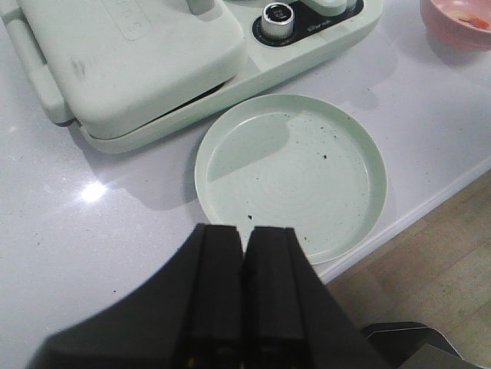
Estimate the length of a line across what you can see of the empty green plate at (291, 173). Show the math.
True span ≈ 18.5 cm
Edge pixels: (199, 147), (385, 202)
Span in pixels = √((385 - 199)² + (202 - 147)²) = 194 px
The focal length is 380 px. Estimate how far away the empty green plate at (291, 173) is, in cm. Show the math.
Distance = focal length × true span / span in pixels = 380 × 18.5 / 194 = 36.2 cm
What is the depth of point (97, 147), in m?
0.344
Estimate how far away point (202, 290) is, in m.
0.084
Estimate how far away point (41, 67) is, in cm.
33.4
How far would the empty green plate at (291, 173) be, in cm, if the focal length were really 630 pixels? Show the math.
Distance = focal length × true span / span in pixels = 630 × 18.5 / 194 = 60.1 cm
